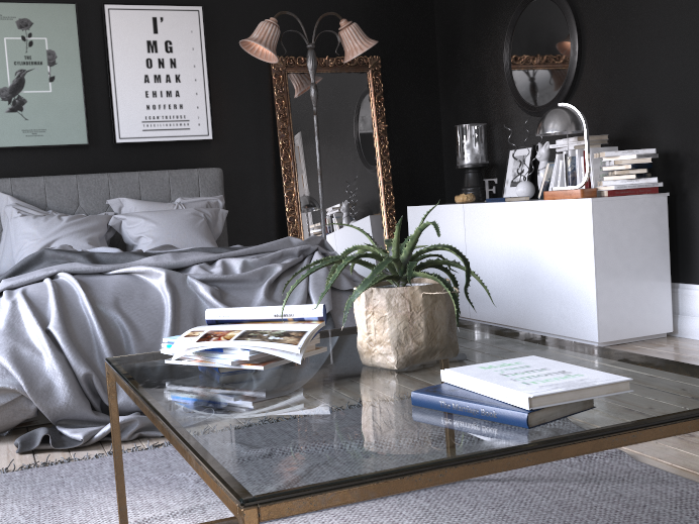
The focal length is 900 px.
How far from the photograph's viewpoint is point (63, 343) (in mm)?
4055

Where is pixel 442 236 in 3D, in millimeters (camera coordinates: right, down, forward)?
(712, -193, 6827)

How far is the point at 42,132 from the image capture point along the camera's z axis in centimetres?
671

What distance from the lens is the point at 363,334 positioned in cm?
213

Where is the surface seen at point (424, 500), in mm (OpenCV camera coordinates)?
(238, 754, 2828)

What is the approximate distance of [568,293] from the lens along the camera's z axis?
542 cm

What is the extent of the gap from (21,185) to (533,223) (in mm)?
3690

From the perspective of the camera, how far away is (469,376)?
1.70 meters

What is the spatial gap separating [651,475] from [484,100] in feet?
16.0

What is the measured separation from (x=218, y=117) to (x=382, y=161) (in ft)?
4.73

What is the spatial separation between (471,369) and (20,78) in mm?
5772

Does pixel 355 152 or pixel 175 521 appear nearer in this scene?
pixel 175 521

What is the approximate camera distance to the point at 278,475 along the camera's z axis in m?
1.34

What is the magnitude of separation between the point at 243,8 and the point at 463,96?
1.97m

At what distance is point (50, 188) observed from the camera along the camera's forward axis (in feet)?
21.8

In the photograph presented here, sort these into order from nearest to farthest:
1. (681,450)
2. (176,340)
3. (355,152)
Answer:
(176,340) < (681,450) < (355,152)

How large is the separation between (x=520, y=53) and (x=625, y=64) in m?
1.16

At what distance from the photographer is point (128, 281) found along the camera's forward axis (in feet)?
14.8

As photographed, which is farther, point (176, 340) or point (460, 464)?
point (176, 340)

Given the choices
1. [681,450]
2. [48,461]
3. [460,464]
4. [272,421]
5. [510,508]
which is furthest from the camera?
[48,461]

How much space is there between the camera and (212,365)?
84.4 inches

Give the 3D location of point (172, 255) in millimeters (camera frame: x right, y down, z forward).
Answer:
(-969, -33, 4897)

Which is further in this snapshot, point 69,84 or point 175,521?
point 69,84
